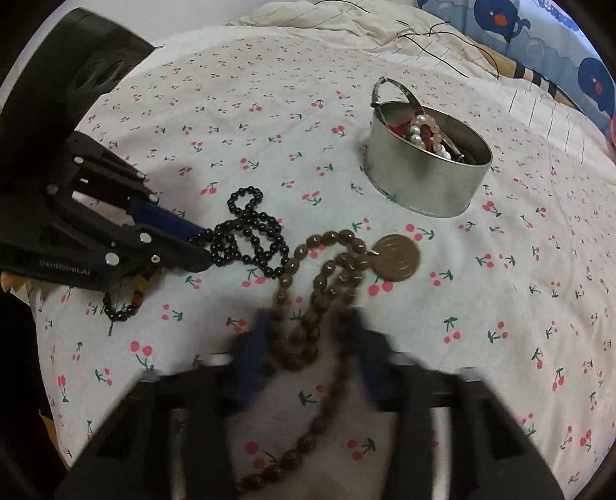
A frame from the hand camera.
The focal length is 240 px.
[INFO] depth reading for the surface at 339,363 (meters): 0.102
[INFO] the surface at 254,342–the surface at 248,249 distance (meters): 0.070
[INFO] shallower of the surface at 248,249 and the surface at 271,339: surface at 271,339
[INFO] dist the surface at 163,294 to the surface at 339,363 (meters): 0.100
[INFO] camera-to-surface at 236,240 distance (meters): 0.148
